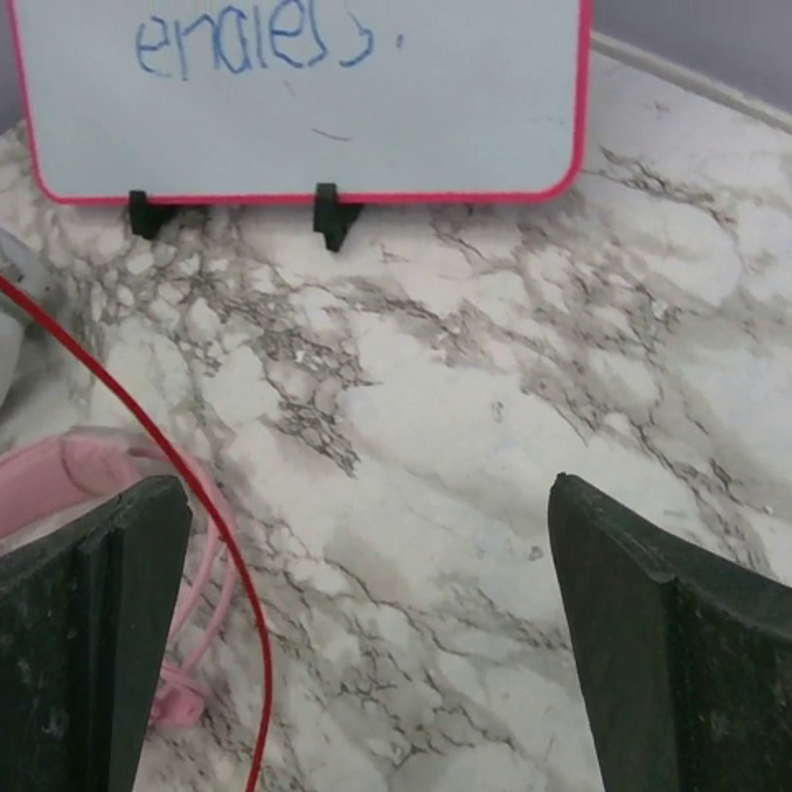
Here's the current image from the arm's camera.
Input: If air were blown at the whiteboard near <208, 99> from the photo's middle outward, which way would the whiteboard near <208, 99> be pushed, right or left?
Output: Left.
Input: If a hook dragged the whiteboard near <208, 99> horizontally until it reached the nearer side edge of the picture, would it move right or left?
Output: Left.
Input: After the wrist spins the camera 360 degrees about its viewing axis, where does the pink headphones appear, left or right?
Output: Left.
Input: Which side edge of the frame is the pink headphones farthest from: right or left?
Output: Right.
